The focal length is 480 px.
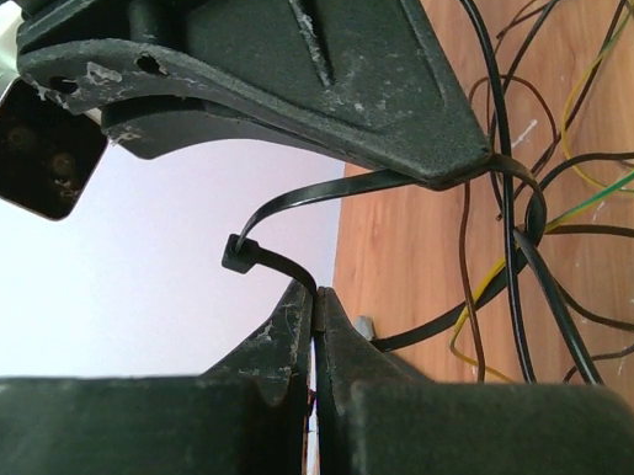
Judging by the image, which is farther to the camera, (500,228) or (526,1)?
(526,1)

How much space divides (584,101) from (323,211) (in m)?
0.488

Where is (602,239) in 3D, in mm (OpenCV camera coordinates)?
(140, 1, 235)

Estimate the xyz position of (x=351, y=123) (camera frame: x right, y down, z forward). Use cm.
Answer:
(0.7, -2.3, 9.9)

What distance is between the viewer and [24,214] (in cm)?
61.3

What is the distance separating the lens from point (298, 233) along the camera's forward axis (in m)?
0.710

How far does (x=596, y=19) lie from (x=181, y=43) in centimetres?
25.1

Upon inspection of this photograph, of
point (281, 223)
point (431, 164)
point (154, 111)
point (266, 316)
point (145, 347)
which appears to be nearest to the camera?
point (431, 164)

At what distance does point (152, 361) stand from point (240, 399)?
24.49 inches

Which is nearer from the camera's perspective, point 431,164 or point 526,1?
point 431,164

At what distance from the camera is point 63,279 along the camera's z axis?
603mm

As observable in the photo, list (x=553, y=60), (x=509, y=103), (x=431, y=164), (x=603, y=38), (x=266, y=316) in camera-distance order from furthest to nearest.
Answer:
(x=266, y=316), (x=509, y=103), (x=553, y=60), (x=603, y=38), (x=431, y=164)

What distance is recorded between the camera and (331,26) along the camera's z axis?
0.106m

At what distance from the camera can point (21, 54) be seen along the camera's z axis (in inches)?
5.07

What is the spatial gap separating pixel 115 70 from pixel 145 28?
0.046 ft

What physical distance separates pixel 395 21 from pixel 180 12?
0.202ft

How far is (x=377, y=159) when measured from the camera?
0.316ft

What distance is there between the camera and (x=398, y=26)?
0.100 metres

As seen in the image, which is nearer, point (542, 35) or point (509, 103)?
point (542, 35)

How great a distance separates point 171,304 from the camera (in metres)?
0.631

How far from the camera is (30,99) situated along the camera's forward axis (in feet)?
0.533

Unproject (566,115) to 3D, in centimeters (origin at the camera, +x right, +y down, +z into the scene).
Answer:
(14.4, -7.1, 27.6)

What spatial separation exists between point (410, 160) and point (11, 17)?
134mm
